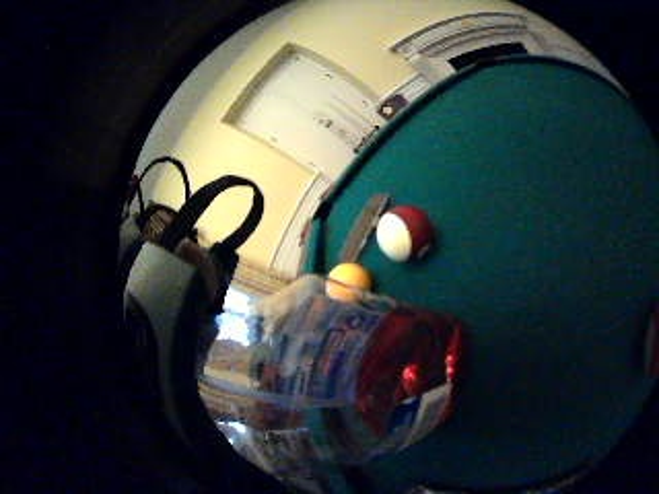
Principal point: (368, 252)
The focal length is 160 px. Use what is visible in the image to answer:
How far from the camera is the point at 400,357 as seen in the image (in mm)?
64

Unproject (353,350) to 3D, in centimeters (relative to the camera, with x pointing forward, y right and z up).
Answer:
(5.8, -0.7, -4.1)

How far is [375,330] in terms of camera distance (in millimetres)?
64

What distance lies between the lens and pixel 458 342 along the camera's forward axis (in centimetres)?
7.7

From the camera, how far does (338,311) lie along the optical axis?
6.4cm

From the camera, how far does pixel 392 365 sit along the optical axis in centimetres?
6.1

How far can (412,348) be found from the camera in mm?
68

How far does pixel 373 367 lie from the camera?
58 mm

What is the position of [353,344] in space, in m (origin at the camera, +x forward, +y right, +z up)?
(0.059, -0.007, -0.039)

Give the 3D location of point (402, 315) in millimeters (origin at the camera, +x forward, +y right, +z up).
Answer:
(75, 17, -32)

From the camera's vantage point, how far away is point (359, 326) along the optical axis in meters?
0.063

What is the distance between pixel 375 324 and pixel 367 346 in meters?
0.011

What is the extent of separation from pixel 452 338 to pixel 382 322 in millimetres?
50

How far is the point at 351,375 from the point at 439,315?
0.064m

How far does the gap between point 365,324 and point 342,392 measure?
33 millimetres

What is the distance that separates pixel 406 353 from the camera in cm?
6.6
